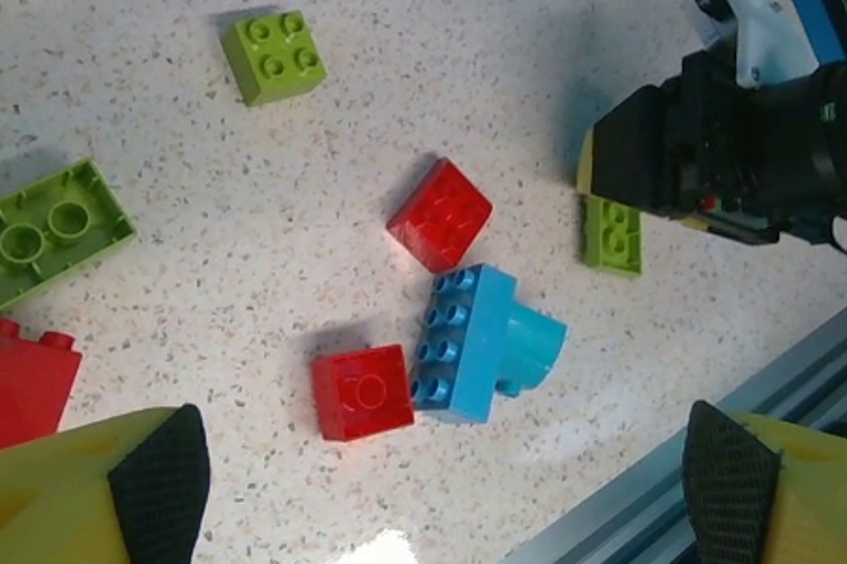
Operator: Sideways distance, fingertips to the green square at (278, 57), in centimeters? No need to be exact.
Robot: left by 7 cm
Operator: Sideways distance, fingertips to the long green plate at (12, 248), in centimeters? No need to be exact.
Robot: left by 14 cm
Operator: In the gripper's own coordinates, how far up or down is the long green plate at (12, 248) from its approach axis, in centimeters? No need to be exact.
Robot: down by 5 cm
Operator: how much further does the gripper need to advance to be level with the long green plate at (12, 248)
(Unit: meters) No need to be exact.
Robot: 0.13 m
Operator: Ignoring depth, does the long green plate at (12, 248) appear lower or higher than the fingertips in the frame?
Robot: higher
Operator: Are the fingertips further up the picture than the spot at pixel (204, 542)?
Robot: yes
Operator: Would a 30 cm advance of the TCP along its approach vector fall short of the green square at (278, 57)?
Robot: no
